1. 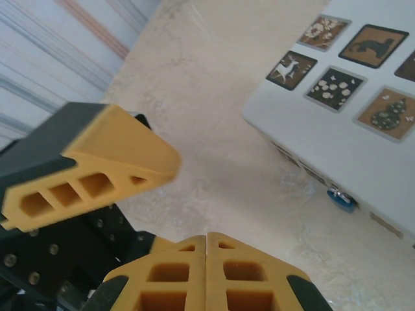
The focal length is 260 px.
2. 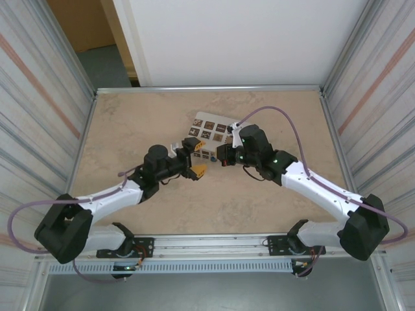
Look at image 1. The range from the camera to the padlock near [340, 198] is 0.235 metres.
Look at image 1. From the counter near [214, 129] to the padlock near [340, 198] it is 0.210 metres.
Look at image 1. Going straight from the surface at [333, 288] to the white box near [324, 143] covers 0.141 metres.
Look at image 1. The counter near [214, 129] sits 0.395 metres from the camera.
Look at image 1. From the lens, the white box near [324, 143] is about 0.212 metres away.
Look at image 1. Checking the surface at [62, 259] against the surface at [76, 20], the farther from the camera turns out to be the surface at [76, 20].
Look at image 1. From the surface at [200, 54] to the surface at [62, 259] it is 0.437 metres.
